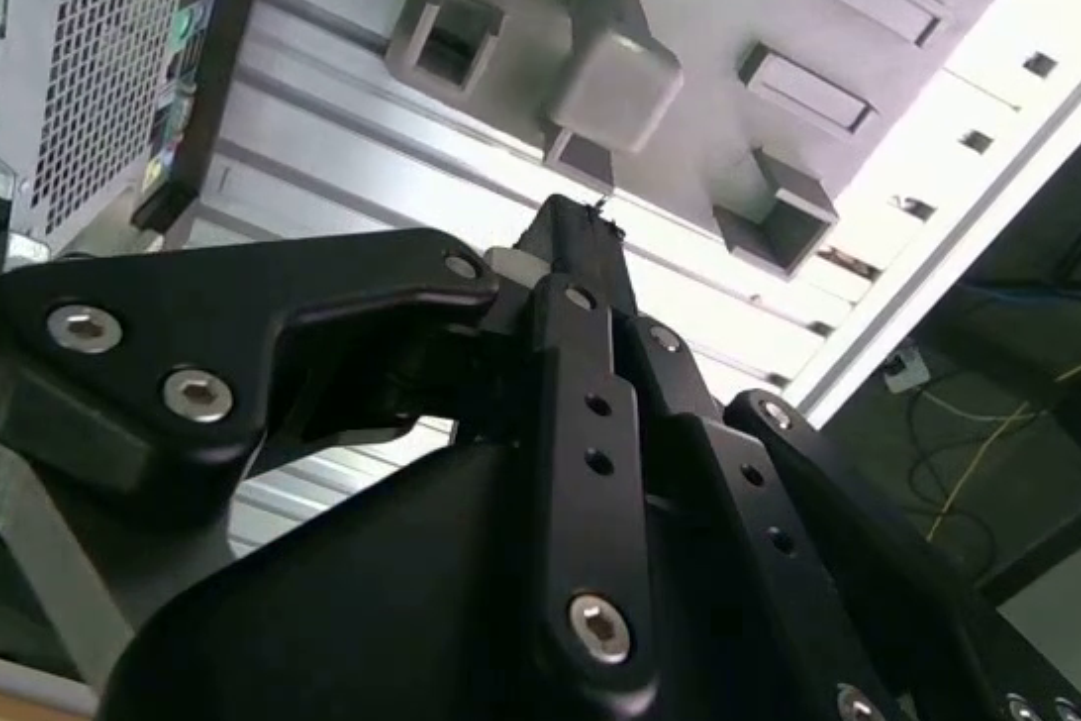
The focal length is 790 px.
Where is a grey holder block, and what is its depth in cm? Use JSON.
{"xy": [779, 244], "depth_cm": 36.2}
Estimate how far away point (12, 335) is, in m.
0.068
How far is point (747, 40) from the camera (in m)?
0.333
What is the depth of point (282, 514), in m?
0.505
